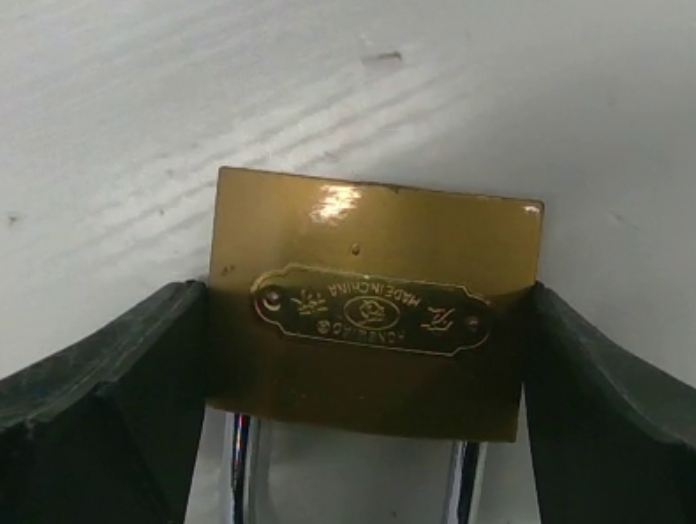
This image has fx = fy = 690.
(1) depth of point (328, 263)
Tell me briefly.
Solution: 13.9 centimeters from the camera.
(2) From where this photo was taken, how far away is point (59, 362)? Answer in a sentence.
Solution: I'd estimate 10.2 centimeters.
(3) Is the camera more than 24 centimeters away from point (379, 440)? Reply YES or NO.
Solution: NO
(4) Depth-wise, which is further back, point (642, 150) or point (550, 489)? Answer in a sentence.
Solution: The more distant is point (642, 150).
